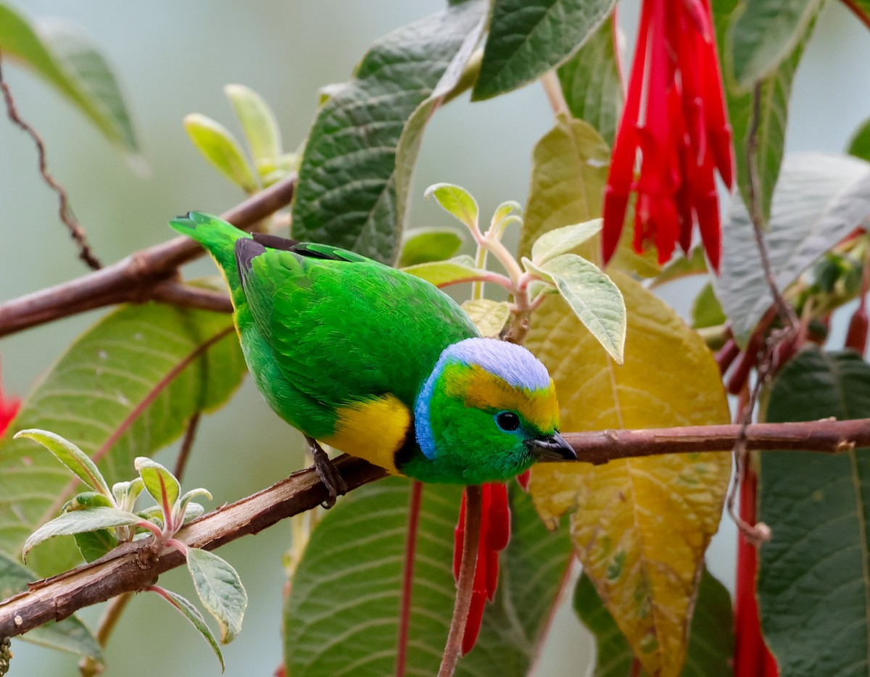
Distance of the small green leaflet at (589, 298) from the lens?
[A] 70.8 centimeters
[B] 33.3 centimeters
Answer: B
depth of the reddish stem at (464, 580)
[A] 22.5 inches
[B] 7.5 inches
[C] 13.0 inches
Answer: C
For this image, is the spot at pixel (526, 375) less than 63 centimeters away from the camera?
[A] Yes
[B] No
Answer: A
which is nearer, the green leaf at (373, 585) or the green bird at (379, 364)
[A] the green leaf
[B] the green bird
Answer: B
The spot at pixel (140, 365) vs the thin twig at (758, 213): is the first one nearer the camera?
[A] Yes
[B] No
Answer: B
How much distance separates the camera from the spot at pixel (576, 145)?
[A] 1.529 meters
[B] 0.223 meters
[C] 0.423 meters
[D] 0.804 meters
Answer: C
